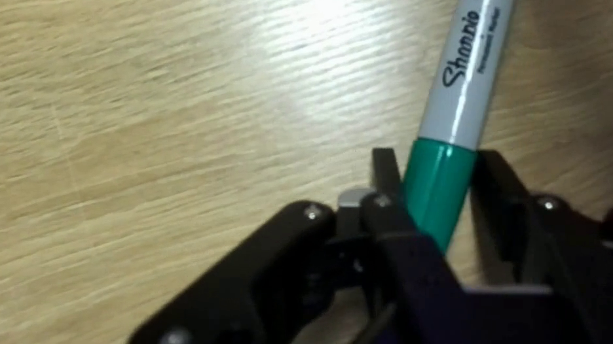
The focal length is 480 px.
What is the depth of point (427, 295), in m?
0.085
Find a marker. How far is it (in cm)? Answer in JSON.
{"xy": [441, 164], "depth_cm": 15.6}
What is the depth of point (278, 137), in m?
0.176
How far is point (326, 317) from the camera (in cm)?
16.8
